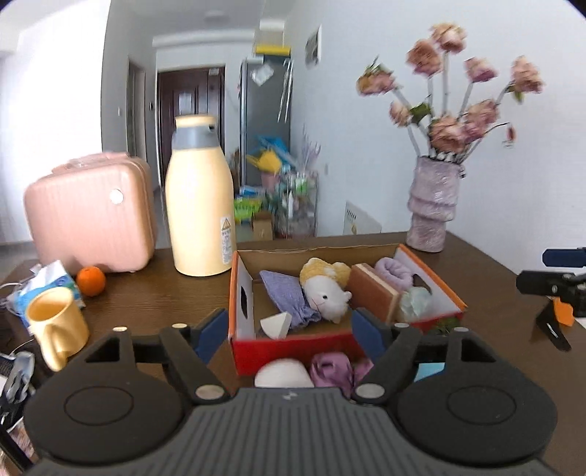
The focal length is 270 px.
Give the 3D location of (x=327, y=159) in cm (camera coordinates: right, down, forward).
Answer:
(26.6, -63.6, 193.7)

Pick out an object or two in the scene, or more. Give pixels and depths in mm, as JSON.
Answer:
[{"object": "brown divider block", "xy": [374, 293], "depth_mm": 401}, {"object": "crumpled lilac cloth", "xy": [289, 293], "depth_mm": 425}, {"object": "box", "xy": [293, 344], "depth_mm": 292}, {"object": "white plush toy", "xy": [326, 293], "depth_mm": 400}, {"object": "cream bottle", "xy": [200, 205], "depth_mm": 481}, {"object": "mauve crumpled fabric", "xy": [332, 370], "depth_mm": 266}]

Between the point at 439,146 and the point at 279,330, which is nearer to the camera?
the point at 279,330

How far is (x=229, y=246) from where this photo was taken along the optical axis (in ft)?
1.773

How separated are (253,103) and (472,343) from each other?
3140 mm

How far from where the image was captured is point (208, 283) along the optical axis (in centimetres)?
51.2

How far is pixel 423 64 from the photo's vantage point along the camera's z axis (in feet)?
1.265

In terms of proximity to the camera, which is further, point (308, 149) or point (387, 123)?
point (308, 149)

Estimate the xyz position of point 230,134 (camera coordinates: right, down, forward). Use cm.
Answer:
(-103.3, -187.5, 430.4)

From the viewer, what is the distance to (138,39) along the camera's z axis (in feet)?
8.104

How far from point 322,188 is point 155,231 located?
166.0 centimetres

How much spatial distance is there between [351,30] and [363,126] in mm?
666

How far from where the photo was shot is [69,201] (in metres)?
0.405

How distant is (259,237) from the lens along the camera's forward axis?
2261mm

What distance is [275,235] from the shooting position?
2466 millimetres

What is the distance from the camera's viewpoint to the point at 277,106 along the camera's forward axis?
9.130 feet

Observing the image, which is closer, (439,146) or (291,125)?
(439,146)

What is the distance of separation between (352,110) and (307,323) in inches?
58.10
